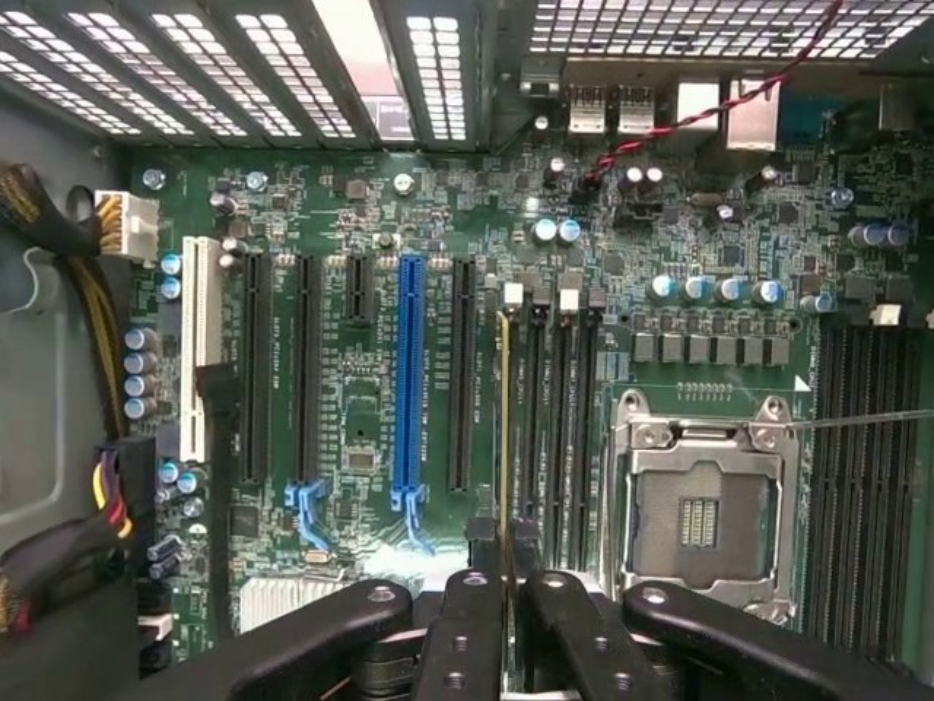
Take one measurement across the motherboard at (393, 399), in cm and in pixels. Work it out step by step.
True size ≈ 28.4 cm
Edges: (129, 405), (843, 391)
Size in pixels = √((843 − 129)² + (405 − 391)²) = 714 px
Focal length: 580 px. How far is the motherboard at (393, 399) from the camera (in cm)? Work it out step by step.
Distance = focal length × true size / size in pixels = 580 × 28.4 / 714 = 23.1 cm
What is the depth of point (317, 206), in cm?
23.0
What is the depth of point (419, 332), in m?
0.223
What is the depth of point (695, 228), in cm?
22.7
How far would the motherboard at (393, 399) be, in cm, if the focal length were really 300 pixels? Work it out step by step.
Distance = focal length × true size / size in pixels = 300 × 28.4 / 714 = 11.9 cm
